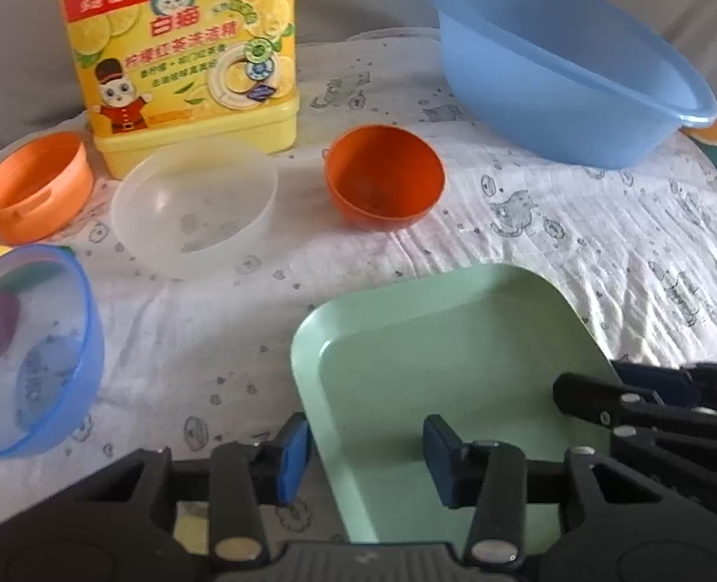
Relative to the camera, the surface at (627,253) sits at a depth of 25 centimeters.
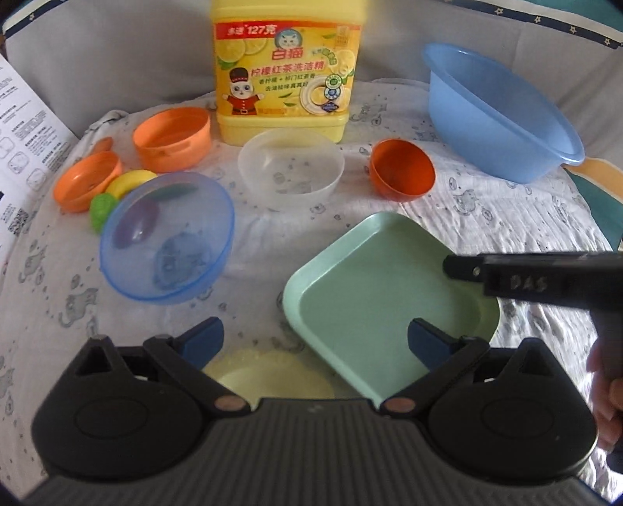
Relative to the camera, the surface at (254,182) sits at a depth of 24 centimeters.
